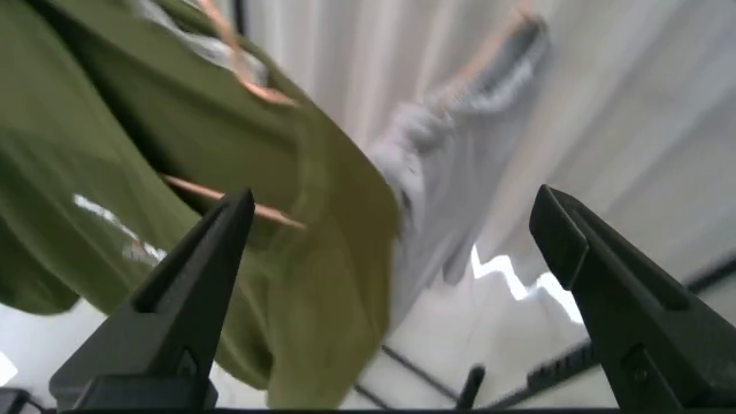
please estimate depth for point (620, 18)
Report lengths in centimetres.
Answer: Around 78.2 centimetres.
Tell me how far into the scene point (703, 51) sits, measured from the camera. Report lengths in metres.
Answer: 0.742 metres or so.
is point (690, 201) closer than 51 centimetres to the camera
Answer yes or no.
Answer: no
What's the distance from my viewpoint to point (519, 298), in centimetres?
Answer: Close to 141.1 centimetres.
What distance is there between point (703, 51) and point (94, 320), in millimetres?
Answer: It's about 1655 millimetres.
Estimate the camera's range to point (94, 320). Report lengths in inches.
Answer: Roughly 42.5 inches.
